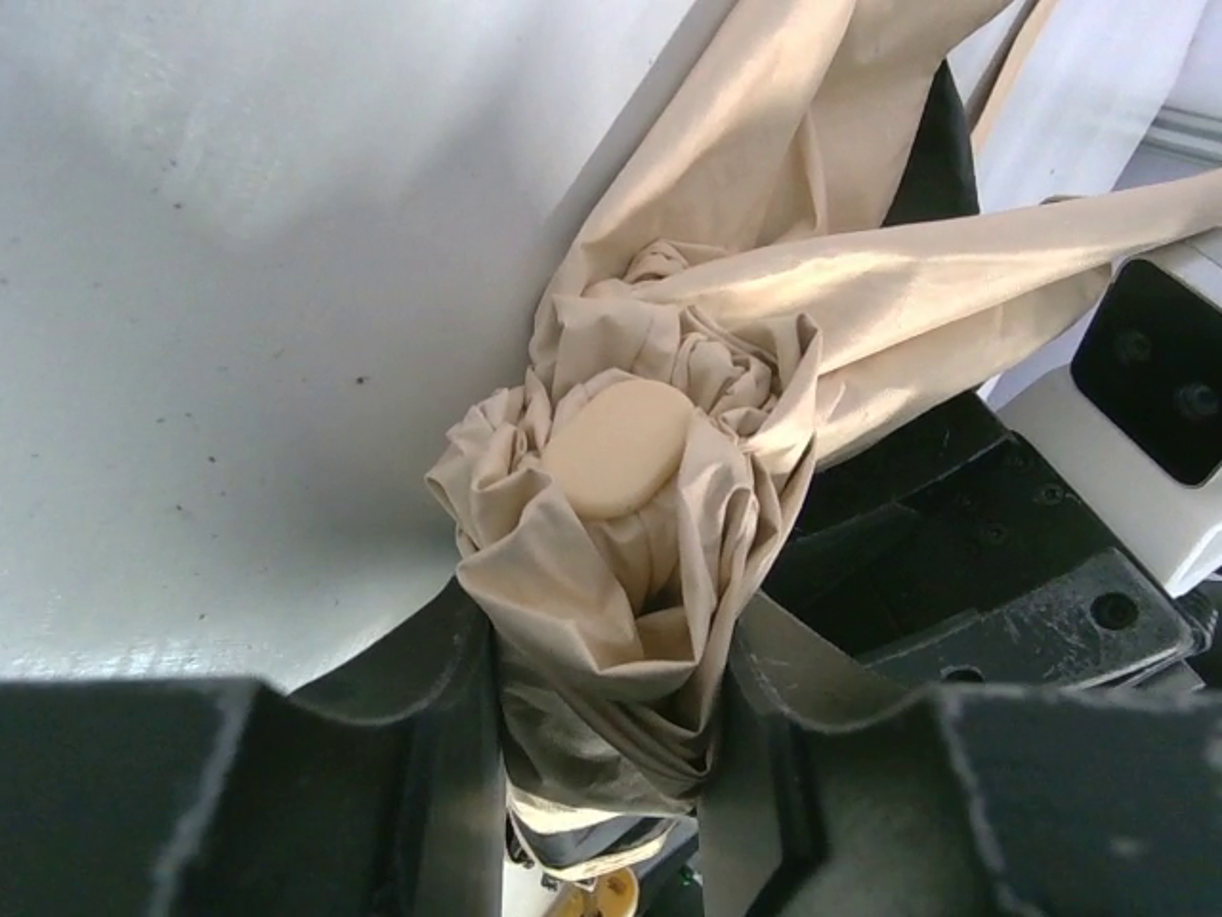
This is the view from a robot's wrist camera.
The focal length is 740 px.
how far apart the gathered canopy near (x=631, y=574) and the round tan top cap near (x=617, y=442)
(Unit: cm)
Answer:
The distance is about 1.9 centimeters.
Hey, how wide's the round tan top cap near (x=617, y=442)? (Unit: cm)
Answer:
Best guess: 2.3 centimeters.
I'd like the distance from the camera to the gathered canopy near (x=631, y=574). (Unit: cm)
Answer:
10.4 centimeters from the camera.
